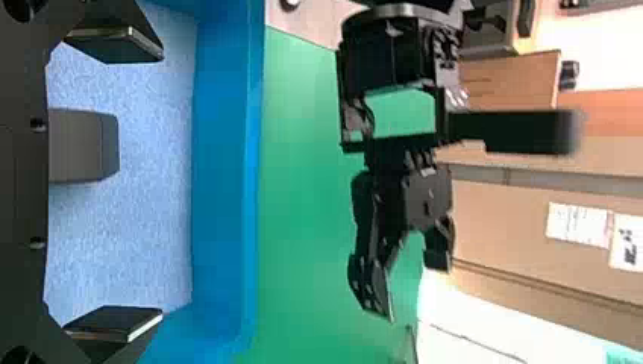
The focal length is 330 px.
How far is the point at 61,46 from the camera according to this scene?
267mm

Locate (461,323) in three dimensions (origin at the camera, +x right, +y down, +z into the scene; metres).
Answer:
(0.918, 0.920, 2.154)

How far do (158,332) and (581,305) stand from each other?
2165 mm

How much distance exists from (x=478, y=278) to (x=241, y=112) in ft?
7.167

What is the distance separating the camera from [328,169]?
591 millimetres

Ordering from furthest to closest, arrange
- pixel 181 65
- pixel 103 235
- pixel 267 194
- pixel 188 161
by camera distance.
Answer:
pixel 267 194
pixel 188 161
pixel 181 65
pixel 103 235

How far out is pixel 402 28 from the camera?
24.8 centimetres

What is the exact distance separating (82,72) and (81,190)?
104mm

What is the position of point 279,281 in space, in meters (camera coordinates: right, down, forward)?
(-0.070, 0.155, 0.526)

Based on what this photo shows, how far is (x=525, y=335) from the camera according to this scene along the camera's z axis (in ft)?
6.566

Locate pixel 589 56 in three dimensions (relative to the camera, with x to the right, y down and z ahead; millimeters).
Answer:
(1814, -875, 2207)

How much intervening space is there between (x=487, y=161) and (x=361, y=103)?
210.2 centimetres

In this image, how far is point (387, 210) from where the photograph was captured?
0.851ft

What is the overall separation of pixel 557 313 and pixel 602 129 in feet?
3.741

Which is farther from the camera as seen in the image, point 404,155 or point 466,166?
point 466,166

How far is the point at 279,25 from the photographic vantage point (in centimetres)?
136.8

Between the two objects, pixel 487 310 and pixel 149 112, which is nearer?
pixel 149 112

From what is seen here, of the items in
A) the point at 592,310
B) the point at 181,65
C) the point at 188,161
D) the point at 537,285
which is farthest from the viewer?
the point at 537,285

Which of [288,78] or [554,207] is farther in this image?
[554,207]

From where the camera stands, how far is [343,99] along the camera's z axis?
295 mm

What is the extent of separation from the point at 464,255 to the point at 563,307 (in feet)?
1.897

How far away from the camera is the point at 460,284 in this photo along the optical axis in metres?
2.166

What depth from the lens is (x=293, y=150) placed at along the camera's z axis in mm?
515
